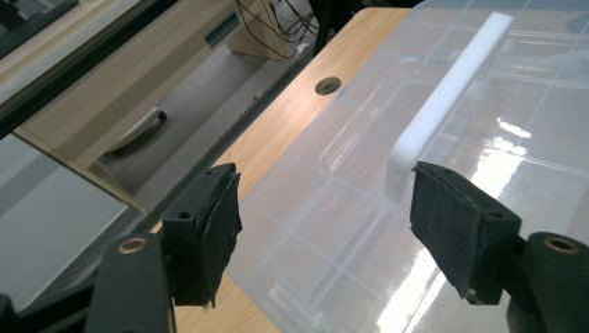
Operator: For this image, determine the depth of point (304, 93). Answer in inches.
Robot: 22.0 inches
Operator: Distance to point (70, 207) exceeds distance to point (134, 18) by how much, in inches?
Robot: 13.4 inches
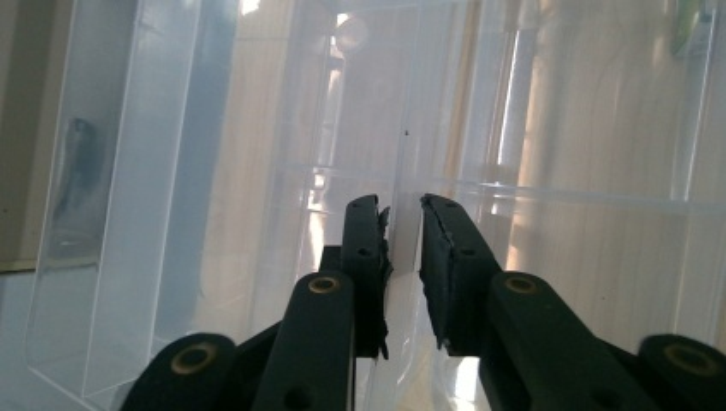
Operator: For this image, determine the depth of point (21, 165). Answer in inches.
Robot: 38.9 inches
